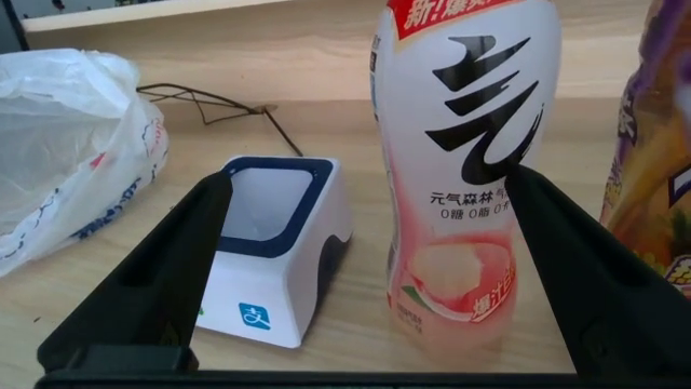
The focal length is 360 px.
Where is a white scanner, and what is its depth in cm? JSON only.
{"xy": [273, 249], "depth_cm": 18.6}
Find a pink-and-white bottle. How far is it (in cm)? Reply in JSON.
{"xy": [462, 162], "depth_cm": 11.7}
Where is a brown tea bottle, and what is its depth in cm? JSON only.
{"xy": [653, 141], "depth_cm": 13.0}
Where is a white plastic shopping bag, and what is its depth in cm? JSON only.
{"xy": [69, 141], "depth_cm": 47.2}
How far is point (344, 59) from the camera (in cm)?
52.6
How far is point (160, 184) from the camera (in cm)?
40.7
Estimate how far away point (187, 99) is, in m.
0.649
